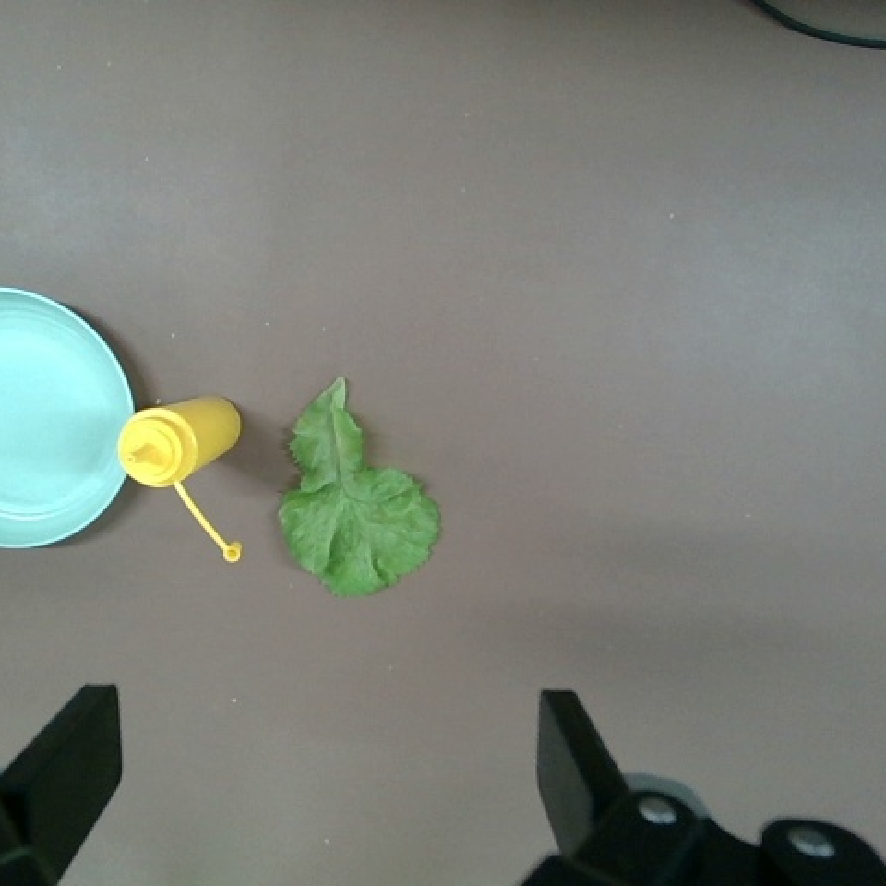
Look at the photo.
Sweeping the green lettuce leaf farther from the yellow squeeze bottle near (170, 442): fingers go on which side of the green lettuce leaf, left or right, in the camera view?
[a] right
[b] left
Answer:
[b]
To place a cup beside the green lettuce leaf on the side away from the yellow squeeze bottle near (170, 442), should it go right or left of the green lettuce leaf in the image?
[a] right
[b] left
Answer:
[a]
